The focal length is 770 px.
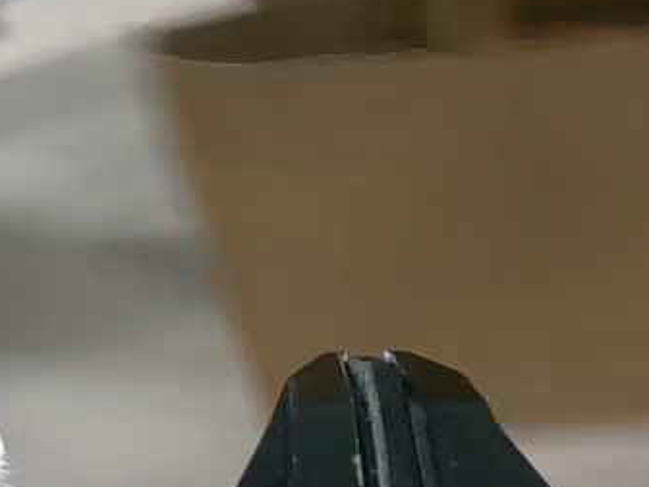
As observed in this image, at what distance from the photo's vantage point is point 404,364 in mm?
81

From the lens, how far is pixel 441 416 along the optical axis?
72 millimetres

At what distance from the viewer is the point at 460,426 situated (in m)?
0.07

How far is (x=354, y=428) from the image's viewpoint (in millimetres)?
70

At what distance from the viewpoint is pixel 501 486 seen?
65 millimetres

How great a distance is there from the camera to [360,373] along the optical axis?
79 millimetres

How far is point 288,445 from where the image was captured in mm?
67
